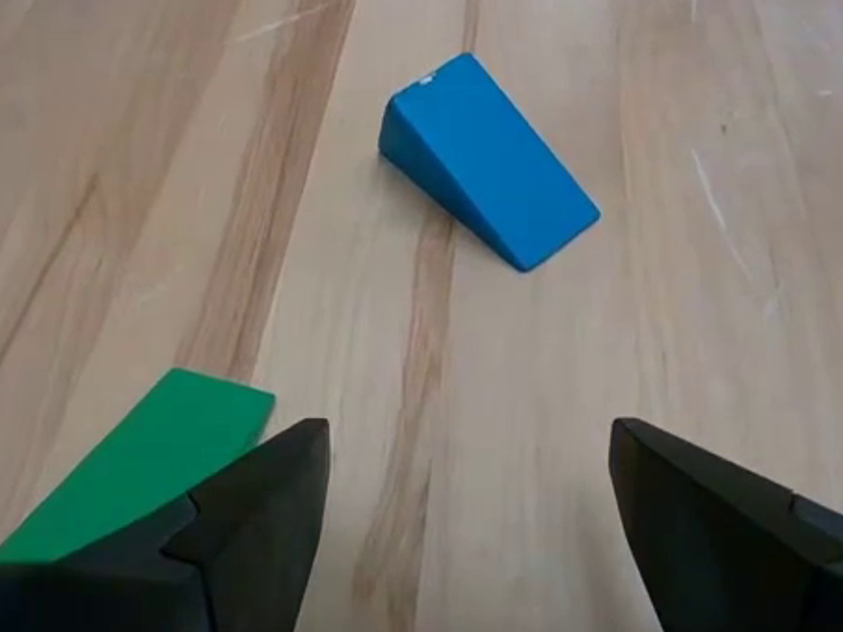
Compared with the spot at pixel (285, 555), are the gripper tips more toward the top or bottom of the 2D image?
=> The gripper tips are nearer the top of the 2D image than the spot at pixel (285, 555).
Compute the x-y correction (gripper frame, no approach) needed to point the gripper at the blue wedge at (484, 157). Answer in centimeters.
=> It's 0.8 cm to the right and 4.4 cm up in the gripper's frame.
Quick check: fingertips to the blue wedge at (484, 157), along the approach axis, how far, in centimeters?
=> 6.8 cm in the pointing direction.
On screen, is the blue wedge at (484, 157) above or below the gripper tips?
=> The blue wedge at (484, 157) appears above the gripper tips in the image.
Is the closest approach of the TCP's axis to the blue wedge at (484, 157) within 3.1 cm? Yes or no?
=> no
